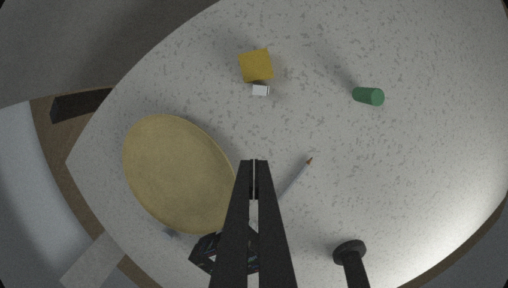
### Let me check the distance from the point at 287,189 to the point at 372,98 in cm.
20.7 cm

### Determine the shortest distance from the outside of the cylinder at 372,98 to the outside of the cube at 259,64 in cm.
12.7 cm

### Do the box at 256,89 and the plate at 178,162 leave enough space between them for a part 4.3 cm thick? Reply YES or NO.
YES

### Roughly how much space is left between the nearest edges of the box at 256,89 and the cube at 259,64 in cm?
0.5 cm

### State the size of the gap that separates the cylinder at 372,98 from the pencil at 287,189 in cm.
11.8 cm

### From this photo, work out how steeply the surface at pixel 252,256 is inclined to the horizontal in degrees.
0 degrees

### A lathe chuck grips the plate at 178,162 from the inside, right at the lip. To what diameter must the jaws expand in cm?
26.5 cm

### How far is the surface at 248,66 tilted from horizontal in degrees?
0 degrees

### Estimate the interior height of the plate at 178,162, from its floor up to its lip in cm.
2.9 cm

